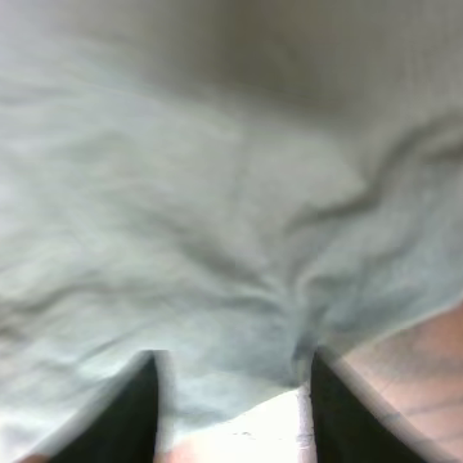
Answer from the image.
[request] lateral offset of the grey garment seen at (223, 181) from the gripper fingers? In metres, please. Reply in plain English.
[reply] It comes to 0.005m left.
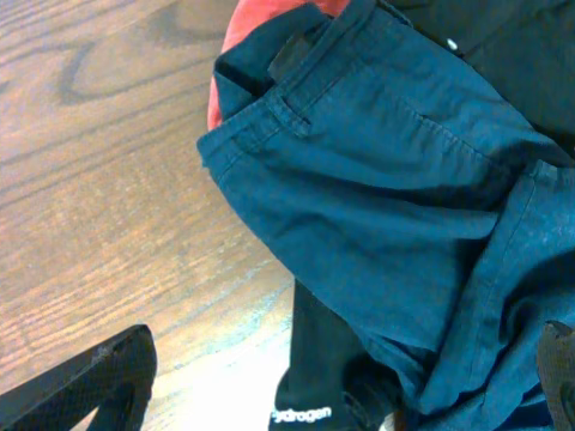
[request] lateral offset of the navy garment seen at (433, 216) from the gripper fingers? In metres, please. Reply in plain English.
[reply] It comes to 0.060m right.
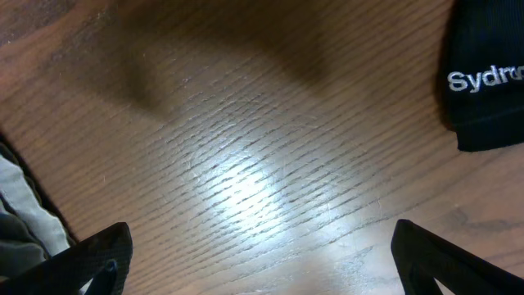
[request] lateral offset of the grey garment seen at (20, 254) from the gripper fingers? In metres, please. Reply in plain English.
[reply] It comes to 0.139m left.
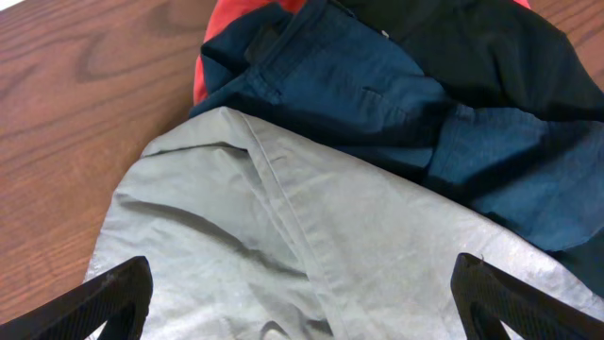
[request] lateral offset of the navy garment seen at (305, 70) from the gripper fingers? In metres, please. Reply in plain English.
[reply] It comes to 0.004m right.
